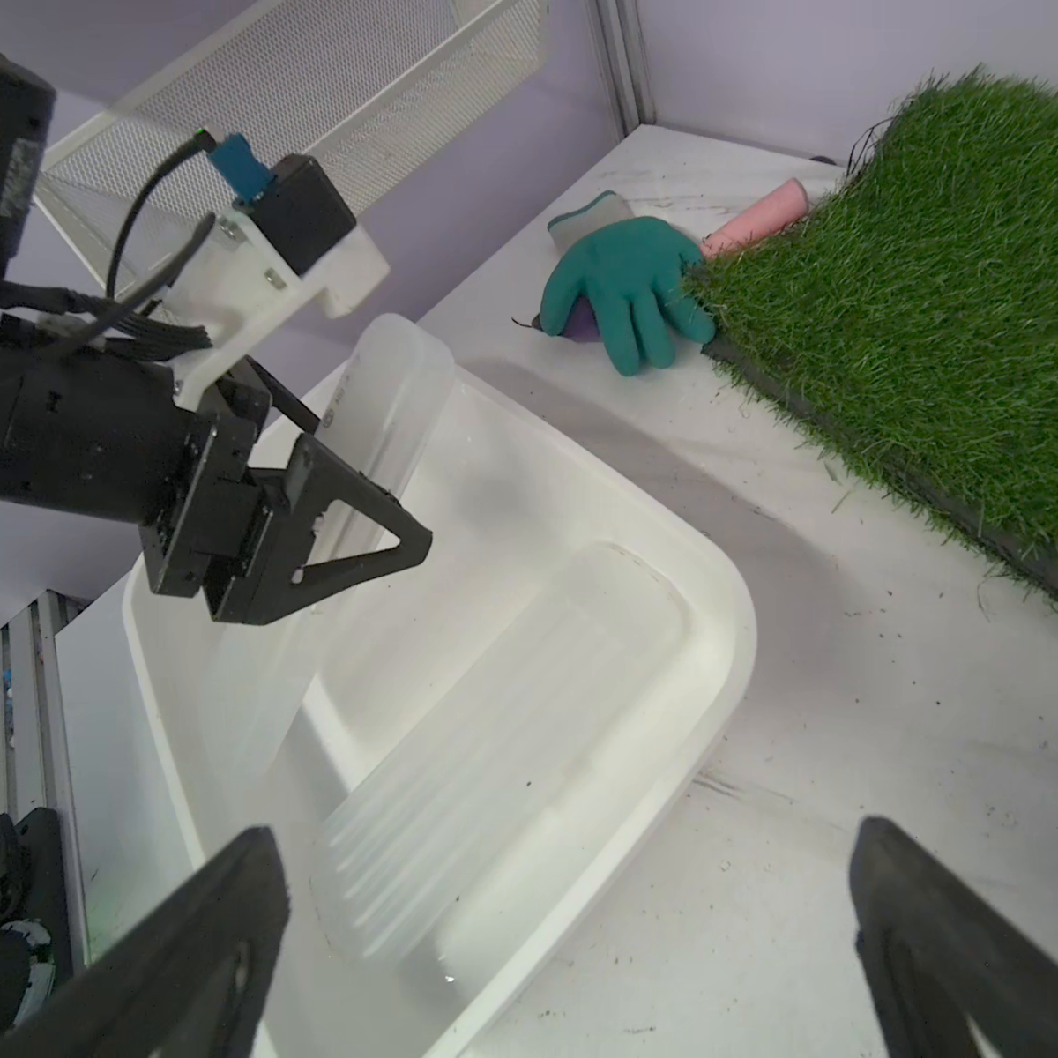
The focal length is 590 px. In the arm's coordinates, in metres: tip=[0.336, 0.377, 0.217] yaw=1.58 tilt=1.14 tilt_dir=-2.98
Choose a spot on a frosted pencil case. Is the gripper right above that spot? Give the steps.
Frosted pencil case: pixel (395, 403)
Going straight down, the gripper lands at: (706, 945)
Offset right in the picture ≈ -0.089 m
Offset up in the picture ≈ 0.173 m
Picture right, in the arm's axes = (cos(yaw), sin(yaw)) = (cos(1.58), sin(1.58)) = (-0.009, 1.000)
Picture up, in the arm's axes = (-sin(yaw), cos(yaw)) = (-1.000, -0.009)
Move = offset right · picture right + offset up · picture up = -0.089 · (-0.009, 1.000) + 0.173 · (-1.000, -0.009) = (-0.172, -0.091) m
New position = tip + move = (0.336, 0.377) + (-0.172, -0.091) = (0.164, 0.286) m
Distance to move = √((-0.172)² + (-0.091)²) = 0.195 m
Lined up (within 0.02 m)? 0.195 ≥ 0.02, so no
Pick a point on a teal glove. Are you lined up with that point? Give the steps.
Teal glove: pixel (624, 275)
Going straight down, the gripper lands at: (706, 945)
Offset right in the picture ≈ -0.001 m
Offset up in the picture ≈ 0.389 m
Picture right, in the arm's axes = (cos(yaw), sin(yaw)) = (cos(1.58), sin(1.58)) = (-0.009, 1.000)
Picture up, in the arm's axes = (-sin(yaw), cos(yaw)) = (-1.000, -0.009)
Move = offset right · picture right + offset up · picture up = -0.001 · (-0.009, 1.000) + 0.389 · (-1.000, -0.009) = (-0.389, -0.005) m
New position = tip + move = (0.336, 0.377) + (-0.389, -0.005) = (-0.053, 0.372) m
Distance to move = √((-0.389)² + (-0.005)²) = 0.389 m
Lined up (within 0.02 m)? 0.389 ≥ 0.02, so no
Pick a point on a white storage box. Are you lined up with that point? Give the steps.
White storage box: pixel (730, 586)
Going straight down, the gripper lands at: (706, 945)
Offset right in the picture ≈ 0.034 m
Offset up in the picture ≈ 0.110 m
Picture right, in the arm's axes = (cos(yaw), sin(yaw)) = (cos(1.58), sin(1.58)) = (-0.009, 1.000)
Picture up, in the arm's axes = (-sin(yaw), cos(yaw)) = (-1.000, -0.009)
Move = offset right · picture right + offset up · picture up = 0.034 · (-0.009, 1.000) + 0.110 · (-1.000, -0.009) = (-0.110, 0.033) m
New position = tip + move = (0.336, 0.377) + (-0.110, 0.033) = (0.226, 0.410) m
Distance to move = √((-0.110)² + 0.033²) = 0.115 m
Lined up (within 0.02 m)? 0.115 ≥ 0.02, so no
